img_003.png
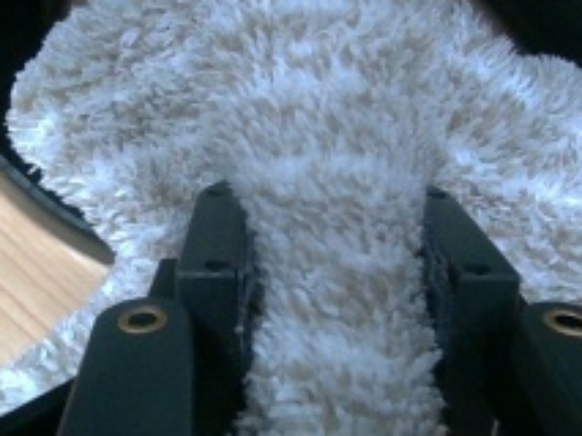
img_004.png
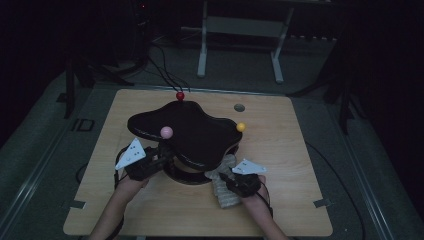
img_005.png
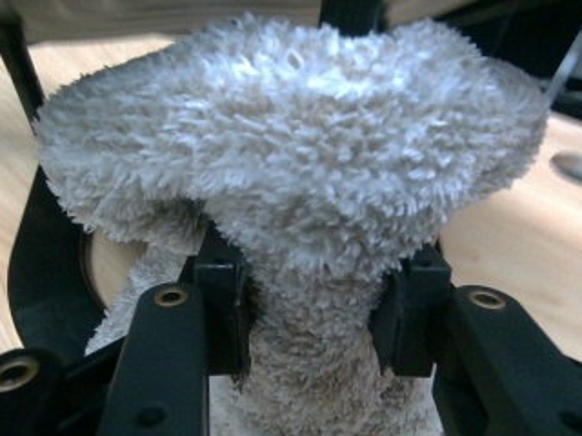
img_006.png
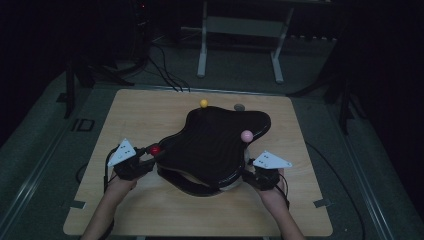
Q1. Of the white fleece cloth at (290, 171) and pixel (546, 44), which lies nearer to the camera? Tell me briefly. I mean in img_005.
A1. It looks like the white fleece cloth at (290, 171) is nearer.

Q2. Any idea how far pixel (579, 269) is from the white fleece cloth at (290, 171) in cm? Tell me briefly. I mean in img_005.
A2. Best guess: 27.5 cm.

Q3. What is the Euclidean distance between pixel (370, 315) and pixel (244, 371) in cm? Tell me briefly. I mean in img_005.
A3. Looks like 3.0 cm.

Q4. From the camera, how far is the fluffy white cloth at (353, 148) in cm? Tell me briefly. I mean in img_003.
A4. 11.2 cm, roughly.

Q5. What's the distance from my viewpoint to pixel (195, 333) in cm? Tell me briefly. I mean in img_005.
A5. Somewhere near 6.2 cm.

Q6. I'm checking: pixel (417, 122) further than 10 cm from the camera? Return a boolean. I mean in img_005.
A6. False

